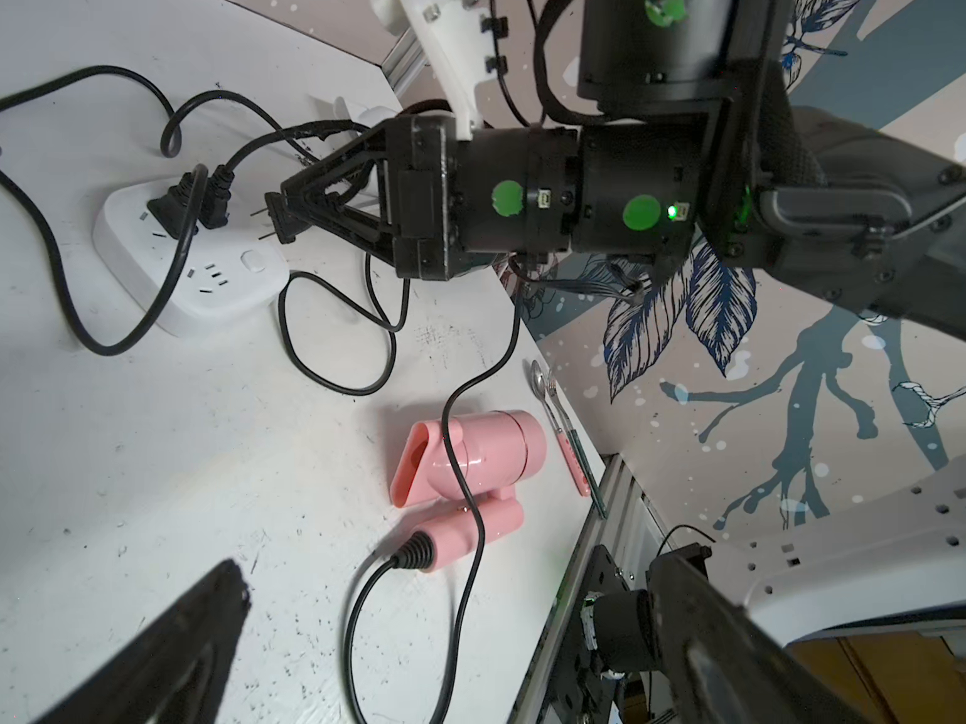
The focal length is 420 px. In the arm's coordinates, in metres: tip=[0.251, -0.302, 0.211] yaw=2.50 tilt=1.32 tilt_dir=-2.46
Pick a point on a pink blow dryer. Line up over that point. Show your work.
Pink blow dryer: at (498, 440)
Going straight down, the gripper lands at: (155, 673)
Gap right in the picture ≈ 0.185 m
Gap up in the picture ≈ 0.163 m
Picture right, in the arm's axes = (cos(yaw), sin(yaw)) = (cos(2.50), sin(2.50)) = (-0.801, 0.598)
Picture up, in the arm's axes = (-sin(yaw), cos(yaw)) = (-0.598, -0.801)
Move = gap right × picture right + gap up × picture up = 0.185 × (-0.801, 0.598) + 0.163 × (-0.598, -0.801) = (-0.246, -0.020) m
Target = tip + move = (0.251, -0.302) + (-0.246, -0.020) = (0.005, -0.322) m
Distance to move = √((-0.246)² + (-0.020)²) = 0.247 m
Lined up already (within 0.02 m)? 0.247 ≥ 0.02, so no
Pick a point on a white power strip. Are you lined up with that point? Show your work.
White power strip: at (235, 273)
Going straight down, the gripper lands at: (155, 673)
Gap right in the picture ≈ -0.050 m (as if seen from straight overhead; perspective puts the point's pixel right of the landing spot)
Gap up in the picture ≈ 0.202 m
Picture right, in the arm's axes = (cos(yaw), sin(yaw)) = (cos(2.50), sin(2.50)) = (-0.801, 0.598)
Picture up, in the arm's axes = (-sin(yaw), cos(yaw)) = (-0.598, -0.801)
Move = gap right × picture right + gap up × picture up = -0.050 × (-0.801, 0.598) + 0.202 × (-0.598, -0.801) = (-0.081, -0.192) m
Target = tip + move = (0.251, -0.302) + (-0.081, -0.192) = (0.170, -0.494) m
Distance to move = √((-0.081)² + (-0.192)²) = 0.208 m
Lined up (within 0.02 m)? 0.208 ≥ 0.02, so no
